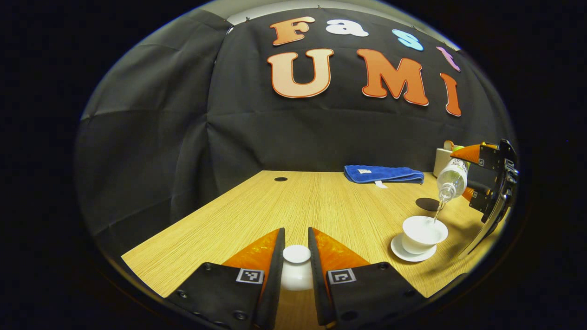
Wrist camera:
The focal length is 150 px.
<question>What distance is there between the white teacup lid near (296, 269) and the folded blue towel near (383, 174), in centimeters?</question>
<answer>Around 61.3 centimeters</answer>
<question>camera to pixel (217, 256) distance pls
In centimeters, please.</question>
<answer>Around 16.9 centimeters</answer>
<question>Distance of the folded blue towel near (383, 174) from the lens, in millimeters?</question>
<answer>Around 555 millimeters</answer>
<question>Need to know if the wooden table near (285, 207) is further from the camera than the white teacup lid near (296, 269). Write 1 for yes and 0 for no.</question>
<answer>1</answer>
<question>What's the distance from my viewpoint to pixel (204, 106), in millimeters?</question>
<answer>Around 573 millimeters</answer>
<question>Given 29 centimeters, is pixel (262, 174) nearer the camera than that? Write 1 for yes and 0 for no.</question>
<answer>0</answer>
